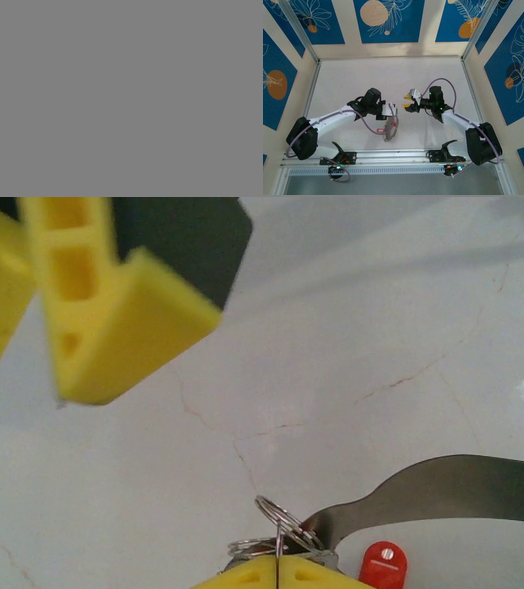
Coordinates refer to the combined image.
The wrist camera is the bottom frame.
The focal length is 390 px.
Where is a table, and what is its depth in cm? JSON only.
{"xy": [370, 345], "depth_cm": 25.1}
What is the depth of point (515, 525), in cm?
19.2
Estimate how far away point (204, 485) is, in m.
0.253
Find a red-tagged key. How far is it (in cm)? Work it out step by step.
Pixel: (383, 566)
Opposite edges: (362, 561), (406, 572)
Apparent span = sqrt((406 - 362)^2 + (572 - 561)^2) = 45 px
True span ≈ 2.3 cm
Depth = focal length * true span / apparent span = 390 * 2.3 / 45 = 19.9 cm
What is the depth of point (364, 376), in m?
0.245
